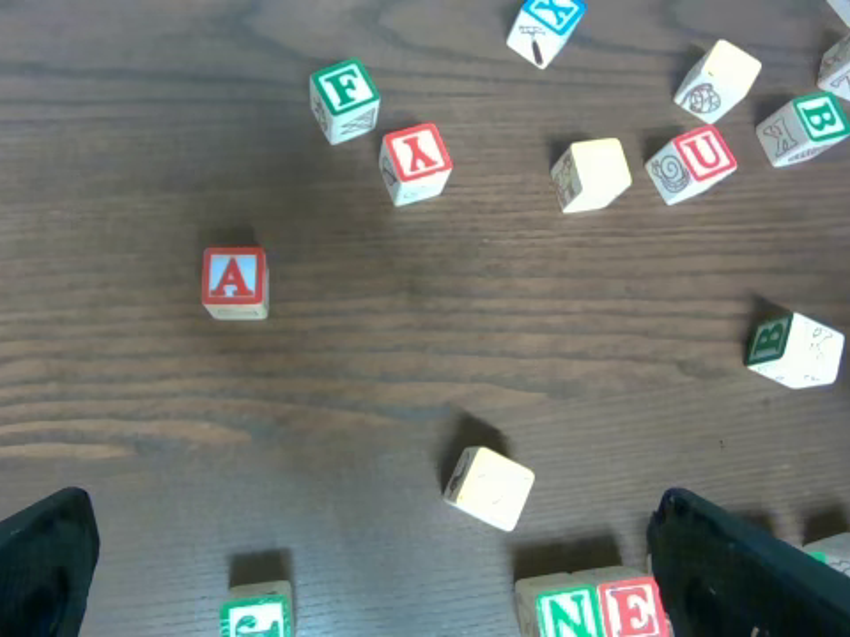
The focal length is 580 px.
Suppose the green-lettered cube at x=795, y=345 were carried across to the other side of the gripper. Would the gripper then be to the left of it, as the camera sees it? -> no
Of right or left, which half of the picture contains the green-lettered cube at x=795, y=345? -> right
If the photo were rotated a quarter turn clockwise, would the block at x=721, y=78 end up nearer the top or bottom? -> bottom
